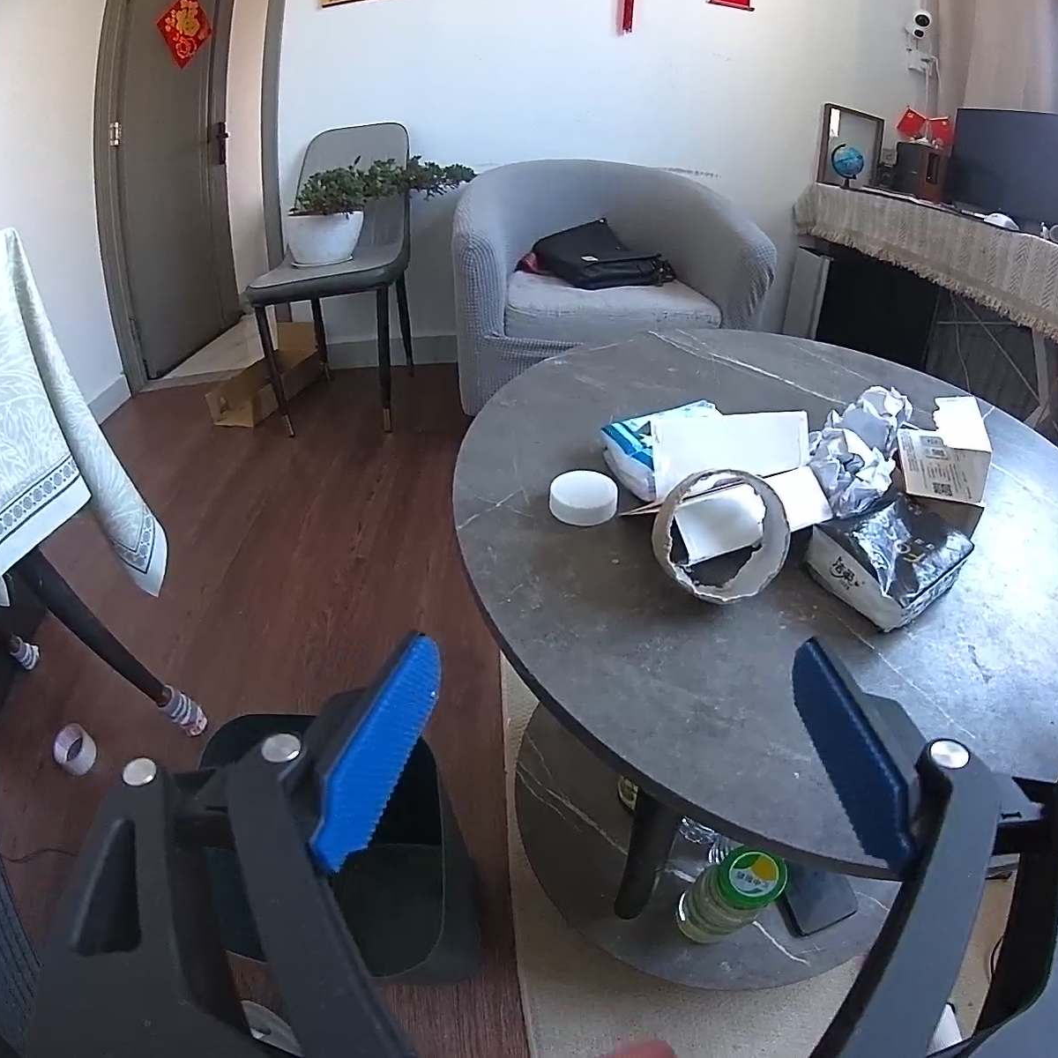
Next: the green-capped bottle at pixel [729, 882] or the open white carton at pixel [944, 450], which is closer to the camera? the open white carton
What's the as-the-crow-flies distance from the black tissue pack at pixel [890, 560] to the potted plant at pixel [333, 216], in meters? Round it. approx. 1.39 m
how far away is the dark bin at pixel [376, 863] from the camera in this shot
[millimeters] approx. 484 mm
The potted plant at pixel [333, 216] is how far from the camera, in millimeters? approx. 1081 mm
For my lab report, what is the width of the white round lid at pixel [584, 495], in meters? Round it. approx. 0.03 m
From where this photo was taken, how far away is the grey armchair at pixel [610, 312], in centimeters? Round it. approx. 109 cm
